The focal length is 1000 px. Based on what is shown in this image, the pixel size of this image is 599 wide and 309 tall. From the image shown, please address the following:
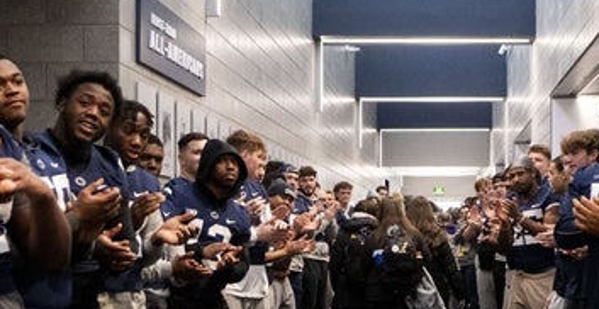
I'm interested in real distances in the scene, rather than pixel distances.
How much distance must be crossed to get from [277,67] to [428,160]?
1919cm

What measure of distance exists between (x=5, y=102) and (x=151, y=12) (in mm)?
3828

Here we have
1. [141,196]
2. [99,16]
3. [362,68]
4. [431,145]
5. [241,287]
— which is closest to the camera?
[141,196]

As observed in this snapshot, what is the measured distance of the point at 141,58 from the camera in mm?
6251

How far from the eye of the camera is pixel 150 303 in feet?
13.4

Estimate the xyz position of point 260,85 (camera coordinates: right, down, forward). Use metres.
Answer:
(-0.41, -0.73, 10.67)

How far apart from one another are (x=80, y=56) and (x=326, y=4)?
9441mm

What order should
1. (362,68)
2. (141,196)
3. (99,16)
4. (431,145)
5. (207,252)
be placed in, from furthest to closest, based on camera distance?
(431,145) > (362,68) > (99,16) > (207,252) > (141,196)

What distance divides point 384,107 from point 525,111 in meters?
9.39

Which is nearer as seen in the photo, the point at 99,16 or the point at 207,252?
the point at 207,252

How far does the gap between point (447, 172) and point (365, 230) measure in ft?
80.4

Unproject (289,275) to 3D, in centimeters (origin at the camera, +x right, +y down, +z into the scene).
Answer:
(-7, 89, 741)

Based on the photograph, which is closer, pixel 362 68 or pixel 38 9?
pixel 38 9

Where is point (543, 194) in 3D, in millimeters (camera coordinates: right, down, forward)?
(1409, 230, 5708)

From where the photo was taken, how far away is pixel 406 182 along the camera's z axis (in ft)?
109

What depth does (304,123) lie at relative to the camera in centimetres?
1440

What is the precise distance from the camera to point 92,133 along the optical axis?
3168 millimetres

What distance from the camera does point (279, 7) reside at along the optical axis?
1196cm

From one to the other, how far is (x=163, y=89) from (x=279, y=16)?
5.38m

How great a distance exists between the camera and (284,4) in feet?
40.6

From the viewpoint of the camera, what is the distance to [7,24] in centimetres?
593

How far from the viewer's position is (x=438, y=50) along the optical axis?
1837 cm

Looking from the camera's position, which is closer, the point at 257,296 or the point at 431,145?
the point at 257,296
